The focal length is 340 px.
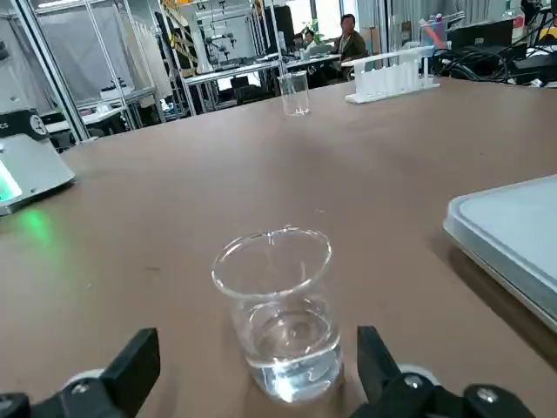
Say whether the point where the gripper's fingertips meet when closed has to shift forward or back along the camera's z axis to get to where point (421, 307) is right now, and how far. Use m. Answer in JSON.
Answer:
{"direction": "forward", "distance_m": 0.053}

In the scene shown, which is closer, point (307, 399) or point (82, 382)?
point (82, 382)

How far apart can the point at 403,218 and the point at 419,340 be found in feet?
0.471

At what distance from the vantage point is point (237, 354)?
20.3 cm

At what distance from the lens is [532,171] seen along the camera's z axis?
13.66 inches

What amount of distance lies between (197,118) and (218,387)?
1.078m

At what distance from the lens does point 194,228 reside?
0.373 metres

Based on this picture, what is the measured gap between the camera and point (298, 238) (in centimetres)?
31.3

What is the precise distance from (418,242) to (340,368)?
13.2 centimetres

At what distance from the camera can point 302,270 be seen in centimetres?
26.7

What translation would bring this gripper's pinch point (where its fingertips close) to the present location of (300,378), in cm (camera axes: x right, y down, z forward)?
(1.9, 2.7, 0.8)

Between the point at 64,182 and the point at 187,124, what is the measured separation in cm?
52.9

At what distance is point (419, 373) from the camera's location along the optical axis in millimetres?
98

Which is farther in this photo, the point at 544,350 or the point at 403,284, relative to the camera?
the point at 403,284

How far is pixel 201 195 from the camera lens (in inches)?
18.28

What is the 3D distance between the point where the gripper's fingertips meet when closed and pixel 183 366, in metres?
0.080

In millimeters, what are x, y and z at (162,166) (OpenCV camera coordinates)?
(-227, -84, 650)

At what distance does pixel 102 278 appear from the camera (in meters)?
0.315

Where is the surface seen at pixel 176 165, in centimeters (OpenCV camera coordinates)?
(-19.6, -8.4, 63.7)

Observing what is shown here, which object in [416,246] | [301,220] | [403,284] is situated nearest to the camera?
[403,284]

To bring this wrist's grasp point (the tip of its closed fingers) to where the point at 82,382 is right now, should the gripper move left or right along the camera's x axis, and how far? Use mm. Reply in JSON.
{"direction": "left", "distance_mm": 49}

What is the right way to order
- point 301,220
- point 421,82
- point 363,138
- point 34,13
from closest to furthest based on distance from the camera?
point 301,220, point 363,138, point 421,82, point 34,13

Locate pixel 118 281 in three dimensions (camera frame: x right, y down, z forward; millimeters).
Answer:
(-145, 64, 303)

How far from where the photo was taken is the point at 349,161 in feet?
1.563

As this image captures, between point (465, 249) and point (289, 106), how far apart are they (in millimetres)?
719

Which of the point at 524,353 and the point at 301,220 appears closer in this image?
the point at 524,353

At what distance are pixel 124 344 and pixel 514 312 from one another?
246mm
